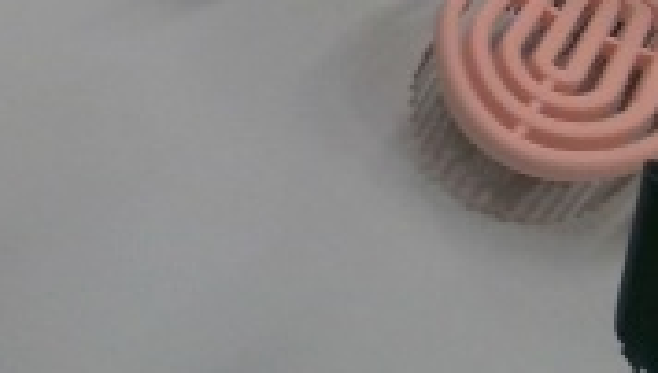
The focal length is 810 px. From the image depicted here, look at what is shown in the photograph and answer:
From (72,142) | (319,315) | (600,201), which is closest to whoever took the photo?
(319,315)

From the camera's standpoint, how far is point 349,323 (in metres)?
0.199

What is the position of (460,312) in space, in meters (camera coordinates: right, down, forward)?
(0.031, 0.031, 0.210)

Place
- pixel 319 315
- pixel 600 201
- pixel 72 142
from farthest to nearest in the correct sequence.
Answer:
pixel 600 201 → pixel 72 142 → pixel 319 315

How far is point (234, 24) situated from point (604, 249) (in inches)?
5.35

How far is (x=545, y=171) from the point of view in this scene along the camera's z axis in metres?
0.230

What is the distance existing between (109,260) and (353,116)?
9.7 centimetres

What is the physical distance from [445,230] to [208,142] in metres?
0.070

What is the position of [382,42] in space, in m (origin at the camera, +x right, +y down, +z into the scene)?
(0.018, -0.051, 0.291)

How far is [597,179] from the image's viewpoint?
0.234 m

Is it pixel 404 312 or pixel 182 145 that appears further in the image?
pixel 182 145

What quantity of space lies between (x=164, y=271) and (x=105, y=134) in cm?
5.3

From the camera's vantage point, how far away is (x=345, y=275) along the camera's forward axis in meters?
0.210

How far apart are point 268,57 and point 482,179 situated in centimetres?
7.9

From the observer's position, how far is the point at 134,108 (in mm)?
238

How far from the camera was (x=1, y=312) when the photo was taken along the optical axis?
17.7 cm

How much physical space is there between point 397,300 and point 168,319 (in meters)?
0.058

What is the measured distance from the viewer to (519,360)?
0.204 meters

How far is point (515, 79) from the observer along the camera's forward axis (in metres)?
0.237

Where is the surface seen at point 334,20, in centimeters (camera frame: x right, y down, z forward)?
(0.1, -6.1, 29.6)

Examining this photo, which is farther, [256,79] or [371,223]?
[256,79]

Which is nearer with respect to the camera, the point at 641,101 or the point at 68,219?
the point at 68,219

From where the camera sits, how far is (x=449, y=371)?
0.197 m
